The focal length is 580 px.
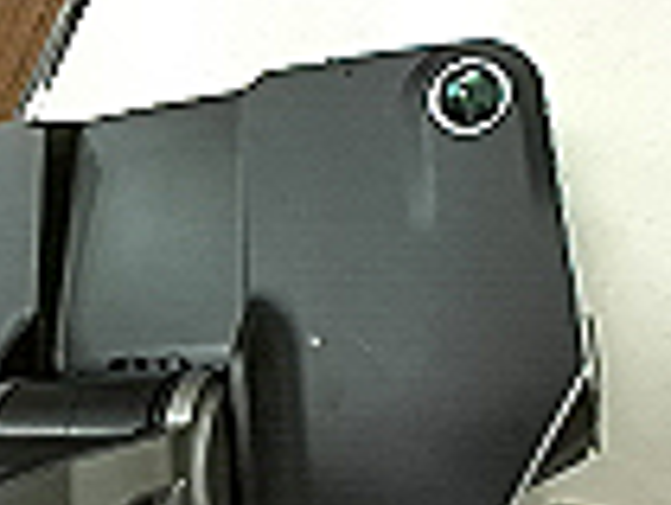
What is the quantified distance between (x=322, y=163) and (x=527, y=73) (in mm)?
156

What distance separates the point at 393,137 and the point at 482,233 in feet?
0.316

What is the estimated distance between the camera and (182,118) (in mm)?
525

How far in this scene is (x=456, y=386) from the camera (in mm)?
401

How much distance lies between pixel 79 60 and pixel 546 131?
62.1cm

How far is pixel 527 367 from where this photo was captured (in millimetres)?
398

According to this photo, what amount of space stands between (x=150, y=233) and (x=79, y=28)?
1.458ft

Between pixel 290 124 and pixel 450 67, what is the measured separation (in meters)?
0.124

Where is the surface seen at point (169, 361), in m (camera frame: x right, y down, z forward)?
(-0.135, 0.089, 0.458)

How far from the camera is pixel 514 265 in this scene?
412mm

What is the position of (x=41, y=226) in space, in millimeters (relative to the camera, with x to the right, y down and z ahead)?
(-257, -23, 484)

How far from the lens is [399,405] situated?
0.401 meters

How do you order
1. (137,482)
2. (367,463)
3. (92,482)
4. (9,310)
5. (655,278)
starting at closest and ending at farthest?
1. (92,482)
2. (137,482)
3. (367,463)
4. (9,310)
5. (655,278)

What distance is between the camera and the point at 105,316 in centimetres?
48.3

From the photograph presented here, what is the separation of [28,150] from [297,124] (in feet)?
0.827

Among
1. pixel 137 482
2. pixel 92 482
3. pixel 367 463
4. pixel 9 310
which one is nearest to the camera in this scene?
pixel 92 482

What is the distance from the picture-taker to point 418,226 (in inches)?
16.75

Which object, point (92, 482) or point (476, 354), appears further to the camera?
point (476, 354)

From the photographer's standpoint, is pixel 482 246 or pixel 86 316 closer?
pixel 482 246

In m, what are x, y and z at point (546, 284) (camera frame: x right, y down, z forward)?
(0.141, 0.022, 0.407)

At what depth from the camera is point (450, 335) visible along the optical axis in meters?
0.409

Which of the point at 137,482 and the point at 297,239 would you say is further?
the point at 297,239

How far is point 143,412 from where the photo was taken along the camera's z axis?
33.6cm
